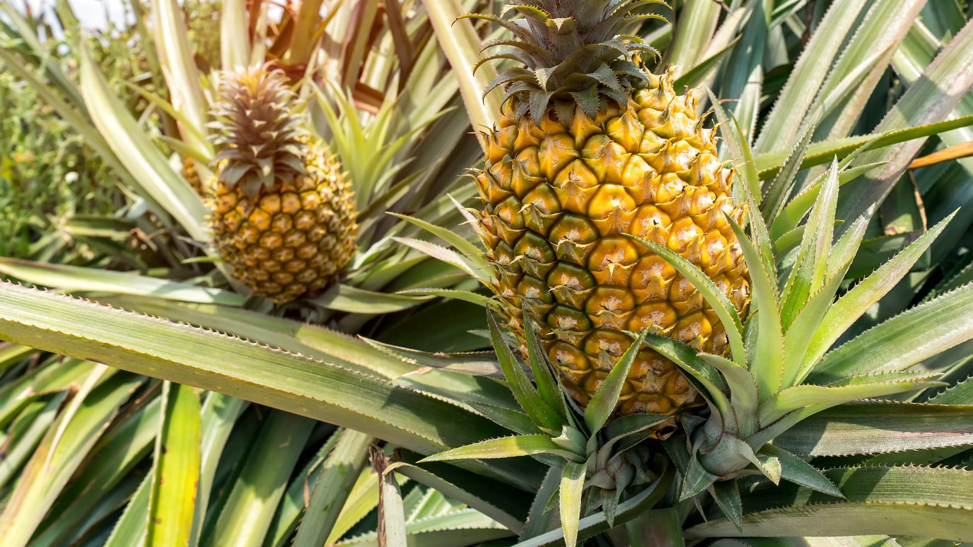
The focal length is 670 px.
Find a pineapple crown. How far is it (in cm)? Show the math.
Location: (258, 130)
Edge pixels: (251, 67), (264, 188)
Apparent size = √((264 − 251)² + (188 − 67)²) = 122 px
Physical size ≈ 11.1 cm
Depth = focal length × physical size ÷ apparent size = 670 × 11.1 ÷ 122 = 61.0 cm
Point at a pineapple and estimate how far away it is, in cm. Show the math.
Location: (275, 193)
Edge pixels: (244, 71), (303, 297)
Apparent size = √((303 − 244)² + (297 − 71)²) = 234 px
Physical size ≈ 21.5 cm
Depth = focal length × physical size ÷ apparent size = 670 × 21.5 ÷ 234 = 61.6 cm
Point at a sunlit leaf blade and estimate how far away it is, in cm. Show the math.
Location: (139, 152)
Edge pixels: (81, 49), (205, 241)
Apparent size = √((205 − 81)² + (241 − 49)²) = 229 px
Physical size ≈ 26.1 cm
Depth = focal length × physical size ÷ apparent size = 670 × 26.1 ÷ 229 = 76.4 cm
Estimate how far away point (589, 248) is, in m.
0.361
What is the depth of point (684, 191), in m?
0.359
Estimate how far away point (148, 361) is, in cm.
37.8
